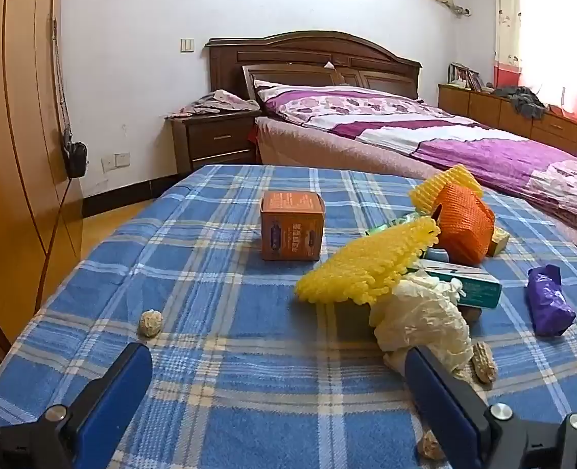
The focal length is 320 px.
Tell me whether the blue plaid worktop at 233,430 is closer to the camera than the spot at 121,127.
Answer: Yep
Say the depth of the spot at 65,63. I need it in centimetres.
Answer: About 125.4 cm
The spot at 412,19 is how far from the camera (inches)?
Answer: About 95.7 in
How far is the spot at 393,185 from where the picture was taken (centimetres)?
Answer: About 43.7 cm
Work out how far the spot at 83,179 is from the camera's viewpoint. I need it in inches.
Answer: About 62.8 in
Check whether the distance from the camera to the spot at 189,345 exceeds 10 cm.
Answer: Yep
